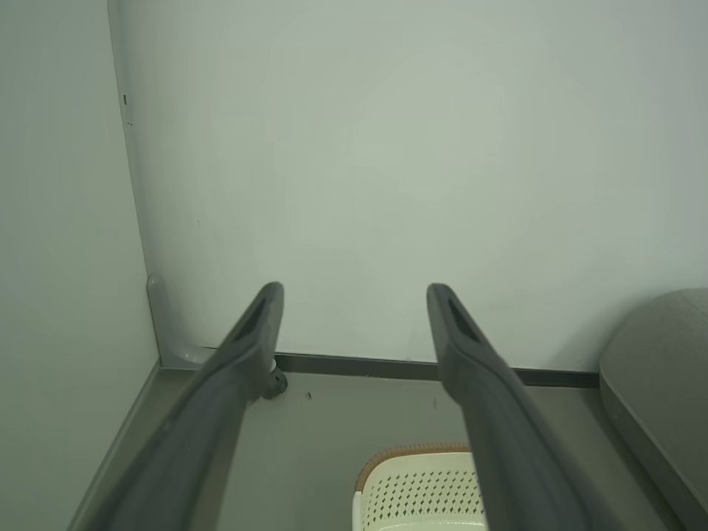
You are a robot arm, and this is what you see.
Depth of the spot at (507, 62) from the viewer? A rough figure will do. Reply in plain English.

50cm or so.

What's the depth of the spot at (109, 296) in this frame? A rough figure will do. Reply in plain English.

Somewhere near 49cm.

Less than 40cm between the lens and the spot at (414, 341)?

no

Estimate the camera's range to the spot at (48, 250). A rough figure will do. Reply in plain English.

That's 37cm.

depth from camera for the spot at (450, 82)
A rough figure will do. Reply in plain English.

Roughly 51cm from the viewpoint.

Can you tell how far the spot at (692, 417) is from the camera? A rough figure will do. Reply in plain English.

I'd estimate 53cm.

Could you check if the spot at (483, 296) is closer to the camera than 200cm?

yes

